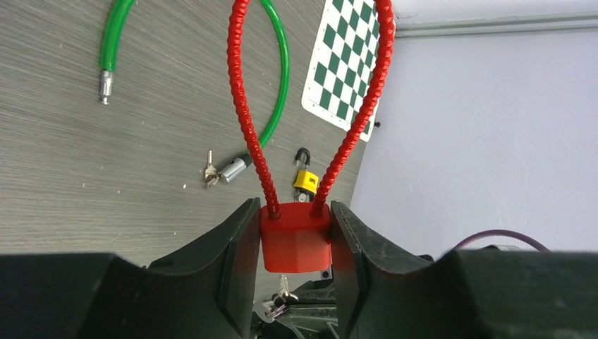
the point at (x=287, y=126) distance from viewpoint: 53.7 centimeters.
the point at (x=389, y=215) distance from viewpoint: 79.9 centimeters.
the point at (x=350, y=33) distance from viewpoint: 64.3 centimeters.
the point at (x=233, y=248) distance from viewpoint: 8.6 centimeters.
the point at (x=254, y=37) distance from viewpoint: 43.6 centimeters.
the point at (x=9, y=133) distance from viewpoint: 24.7 centimeters.
